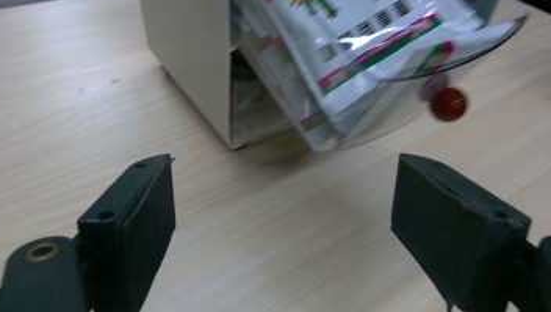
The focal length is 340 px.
[INFO] the point at (99, 267) camera depth: 6.6 centimetres
[INFO] farther item, the point at (273, 215) vs the point at (310, 156): The point at (310, 156)
[INFO] far object the point at (318, 19) vs the point at (378, 217): The point at (378, 217)
[INFO] camera-to-point at (337, 297) distance: 21.4 centimetres
[INFO] 3D dist the point at (310, 156) to the point at (99, 267): 23.3 centimetres
[INFO] measured depth of the point at (503, 46): 45.3 centimetres
[INFO] the point at (378, 217) ↔ the point at (503, 46) distance: 35.0 centimetres
